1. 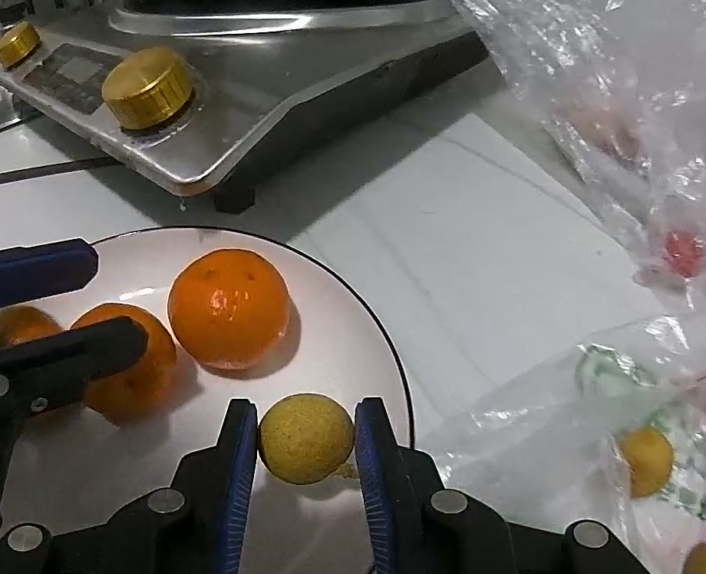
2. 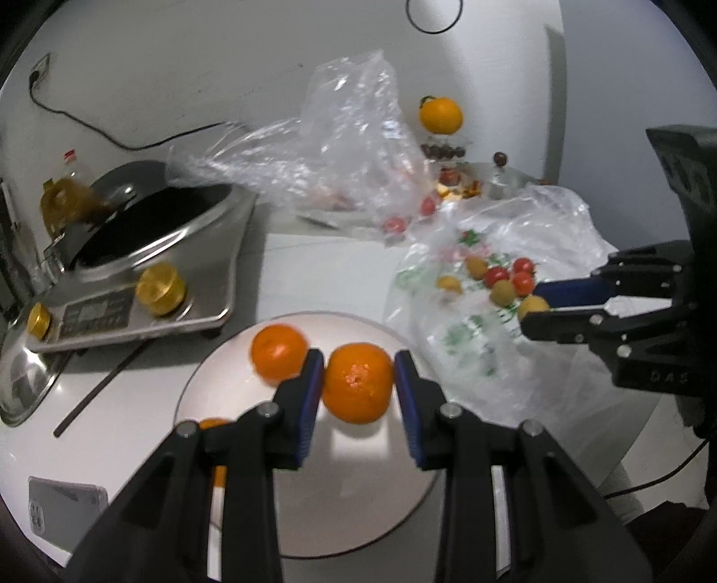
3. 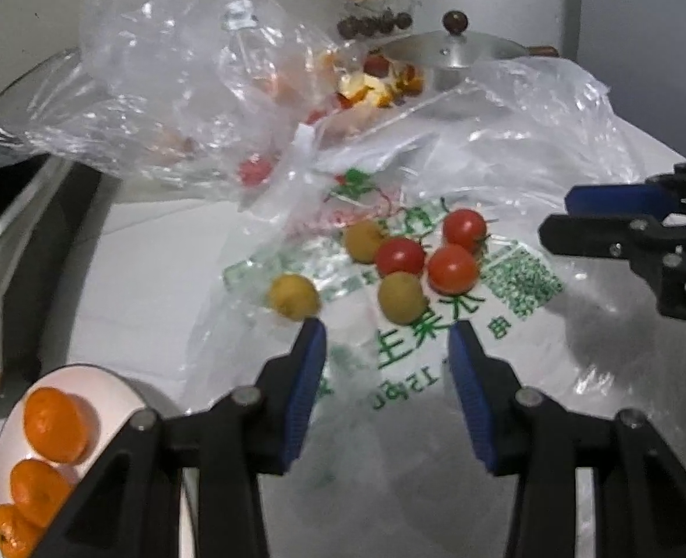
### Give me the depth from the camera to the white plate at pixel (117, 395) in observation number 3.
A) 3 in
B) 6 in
B)

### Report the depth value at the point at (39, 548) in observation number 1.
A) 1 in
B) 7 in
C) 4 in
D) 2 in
D)

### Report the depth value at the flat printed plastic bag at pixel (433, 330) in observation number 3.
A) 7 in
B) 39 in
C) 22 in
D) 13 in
A)

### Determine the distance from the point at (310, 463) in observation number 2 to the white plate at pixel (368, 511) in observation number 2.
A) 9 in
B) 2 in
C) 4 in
B)

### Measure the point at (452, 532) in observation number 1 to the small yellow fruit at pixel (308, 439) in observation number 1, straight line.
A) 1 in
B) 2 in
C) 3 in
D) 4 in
B)

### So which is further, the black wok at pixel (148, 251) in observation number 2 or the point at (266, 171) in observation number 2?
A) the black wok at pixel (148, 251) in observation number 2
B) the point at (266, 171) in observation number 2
B)

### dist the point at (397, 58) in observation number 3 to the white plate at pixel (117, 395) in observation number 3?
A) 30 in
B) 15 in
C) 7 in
B)

